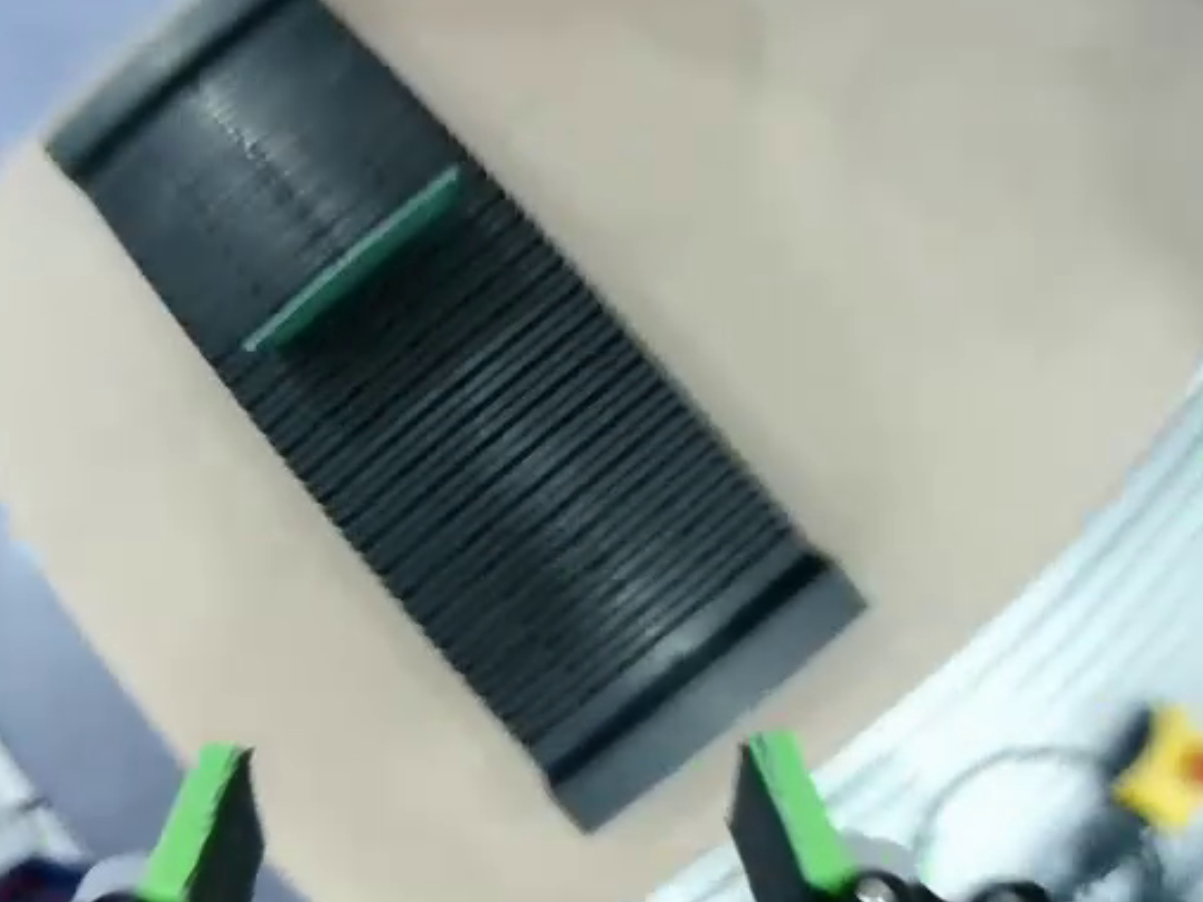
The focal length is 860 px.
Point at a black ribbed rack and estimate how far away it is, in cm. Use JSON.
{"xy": [473, 418], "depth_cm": 42.0}
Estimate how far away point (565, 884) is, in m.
0.433
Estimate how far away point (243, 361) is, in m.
0.431
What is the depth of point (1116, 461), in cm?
41.5
